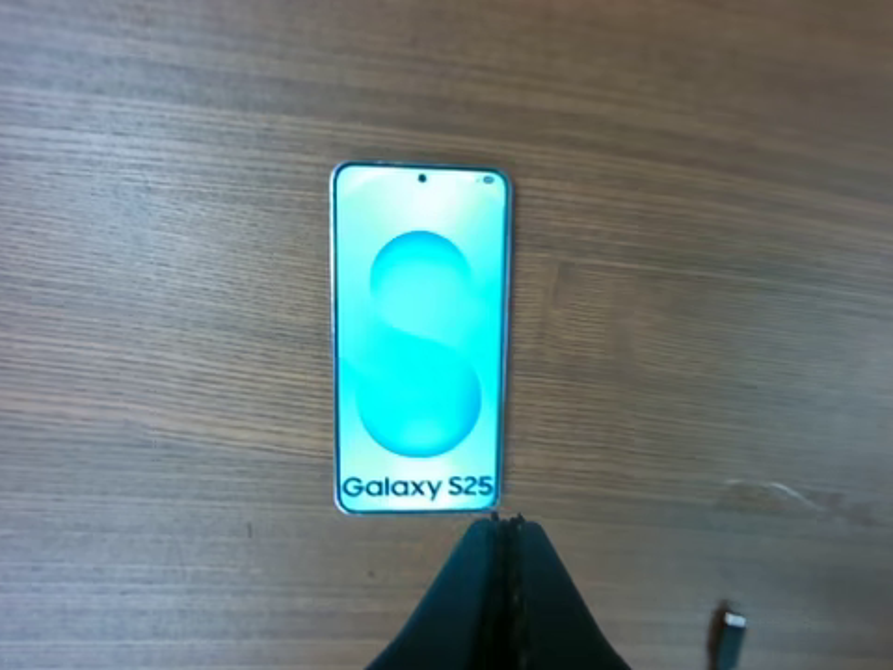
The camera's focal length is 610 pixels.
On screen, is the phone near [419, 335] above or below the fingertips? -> Above
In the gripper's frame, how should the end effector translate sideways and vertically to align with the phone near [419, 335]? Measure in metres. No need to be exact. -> Left: 0.04 m / down: 0.04 m
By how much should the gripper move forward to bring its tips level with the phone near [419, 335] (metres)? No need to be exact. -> 0.15 m
